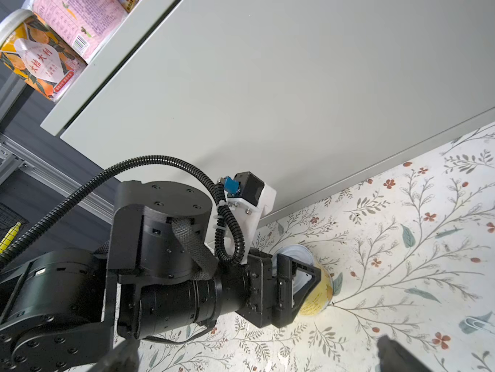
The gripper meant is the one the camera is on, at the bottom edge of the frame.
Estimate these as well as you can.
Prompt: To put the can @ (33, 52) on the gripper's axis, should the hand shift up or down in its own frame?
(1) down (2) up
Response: (2) up

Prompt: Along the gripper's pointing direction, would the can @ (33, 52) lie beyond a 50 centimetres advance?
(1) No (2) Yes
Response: (1) No

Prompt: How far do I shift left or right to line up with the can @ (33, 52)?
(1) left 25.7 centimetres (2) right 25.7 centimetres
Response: (1) left 25.7 centimetres

